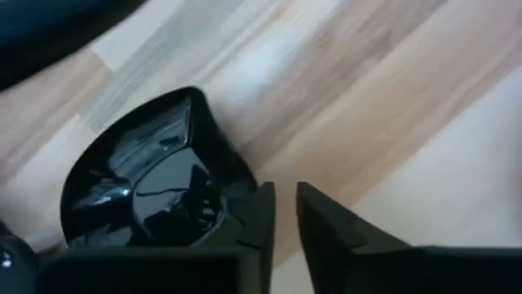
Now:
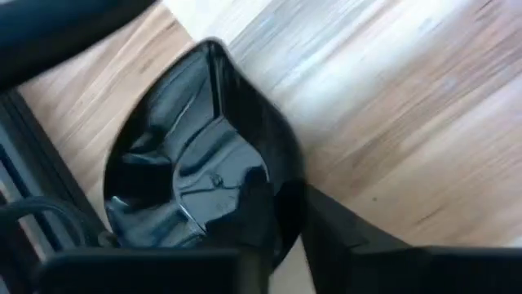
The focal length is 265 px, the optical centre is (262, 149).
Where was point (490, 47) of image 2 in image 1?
[329, 68]
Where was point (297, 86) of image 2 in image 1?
hidden
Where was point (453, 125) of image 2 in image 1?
[307, 125]
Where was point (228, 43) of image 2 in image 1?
[129, 58]
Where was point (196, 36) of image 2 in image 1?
[98, 50]
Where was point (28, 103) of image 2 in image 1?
out of view
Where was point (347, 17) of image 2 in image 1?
[227, 40]
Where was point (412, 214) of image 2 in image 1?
[282, 195]
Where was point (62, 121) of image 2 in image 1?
out of view
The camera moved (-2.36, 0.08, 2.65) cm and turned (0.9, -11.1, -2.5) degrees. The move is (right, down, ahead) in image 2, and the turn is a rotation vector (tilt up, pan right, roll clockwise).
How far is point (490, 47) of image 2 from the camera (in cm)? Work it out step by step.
Match in image 1: (329, 68)
Lens distortion: small
With the camera's turn undone = (329, 68) rotated by (-0.9, 11.1, 2.5) degrees = (390, 71)
Shift in x = 390 - 490 = -100 px
Pixels from centre = 390 - 262 = 128 px
Depth = (focal length × move right - pixels from centre × move ahead) / shift = (265 × (-2.36) - 128 × 2.65) / (-100) = (-625.4 - 339.2) / (-100) = -964.6 / (-100) = 9.6 cm
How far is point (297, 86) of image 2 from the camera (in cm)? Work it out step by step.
Match in image 1: hidden, so can't triangulate
Depth ≈ 11.2 cm
